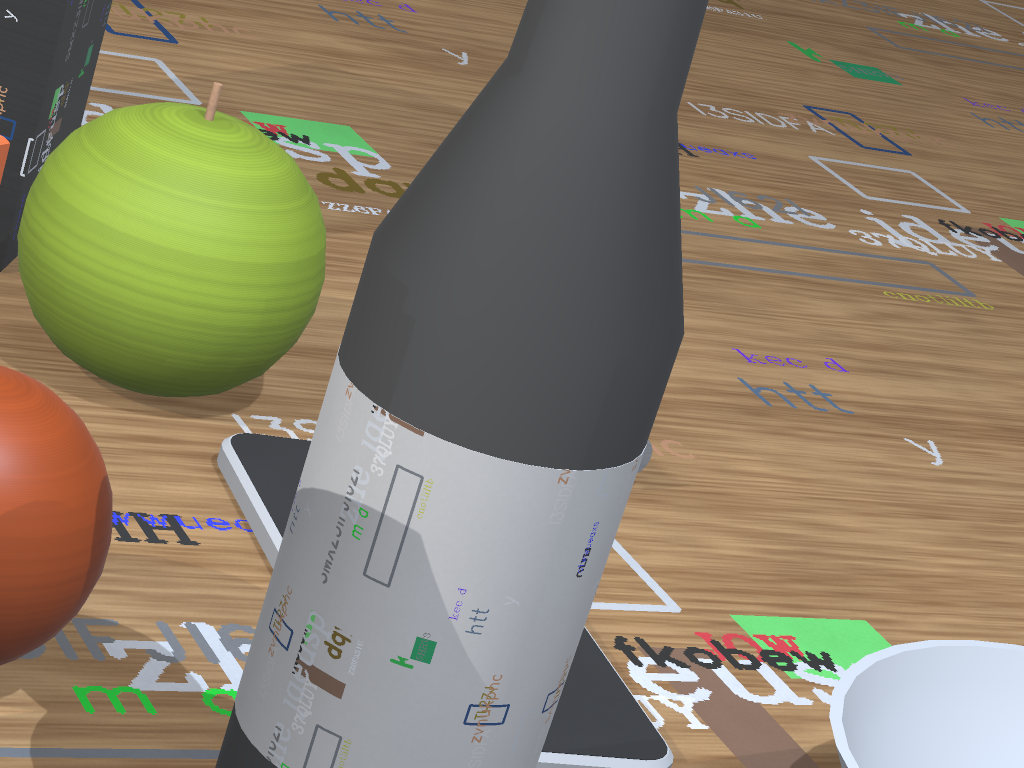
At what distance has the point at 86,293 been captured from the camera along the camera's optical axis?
0.729 meters

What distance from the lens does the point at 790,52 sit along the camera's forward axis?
1415 millimetres

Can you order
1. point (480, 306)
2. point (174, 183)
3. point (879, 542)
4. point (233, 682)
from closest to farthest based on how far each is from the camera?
point (480, 306) < point (233, 682) < point (174, 183) < point (879, 542)

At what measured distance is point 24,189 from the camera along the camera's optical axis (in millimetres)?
812

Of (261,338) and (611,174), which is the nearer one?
(611,174)

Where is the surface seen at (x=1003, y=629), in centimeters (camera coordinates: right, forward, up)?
(14.1, 79.5, -7.0)

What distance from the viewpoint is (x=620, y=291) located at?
487mm

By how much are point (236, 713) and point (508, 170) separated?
124 millimetres

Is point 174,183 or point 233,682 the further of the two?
point 174,183

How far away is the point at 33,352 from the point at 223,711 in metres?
0.187

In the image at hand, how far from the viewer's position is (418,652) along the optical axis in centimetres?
50.4

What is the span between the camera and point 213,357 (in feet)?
2.423

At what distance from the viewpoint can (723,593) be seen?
76.0 centimetres

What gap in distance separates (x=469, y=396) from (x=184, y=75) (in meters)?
0.597

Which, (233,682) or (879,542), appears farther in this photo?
(879,542)

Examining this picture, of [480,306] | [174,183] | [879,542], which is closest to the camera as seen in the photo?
[480,306]

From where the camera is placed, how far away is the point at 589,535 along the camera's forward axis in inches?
19.96

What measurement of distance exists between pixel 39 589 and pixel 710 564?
255mm

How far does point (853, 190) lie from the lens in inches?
47.18

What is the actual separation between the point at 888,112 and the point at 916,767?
73.1cm

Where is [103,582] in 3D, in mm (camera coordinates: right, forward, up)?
(-97, 657, -47)

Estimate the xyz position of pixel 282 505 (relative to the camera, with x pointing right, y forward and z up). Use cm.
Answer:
(-5.8, 70.7, -3.1)

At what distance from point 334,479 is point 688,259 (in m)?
0.541
